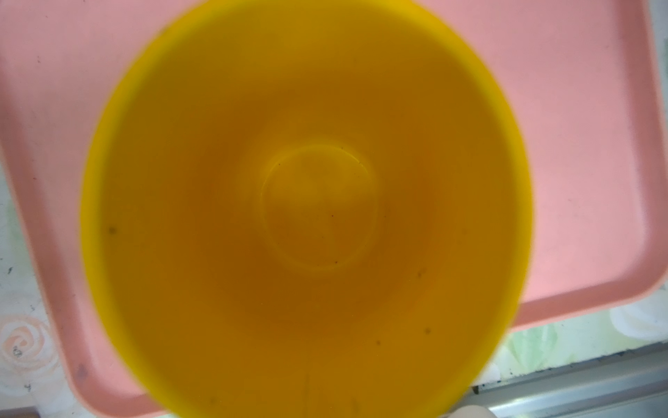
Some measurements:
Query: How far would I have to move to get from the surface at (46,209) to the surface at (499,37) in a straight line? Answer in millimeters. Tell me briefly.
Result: Straight line: 301mm.
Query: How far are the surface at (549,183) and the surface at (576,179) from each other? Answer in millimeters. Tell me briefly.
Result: Close to 17mm.
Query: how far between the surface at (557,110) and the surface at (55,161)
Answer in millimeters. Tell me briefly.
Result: ~315mm
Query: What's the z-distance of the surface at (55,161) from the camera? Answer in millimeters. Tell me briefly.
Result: Close to 149mm.
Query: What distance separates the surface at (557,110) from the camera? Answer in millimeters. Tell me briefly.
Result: It's roughly 143mm from the lens.
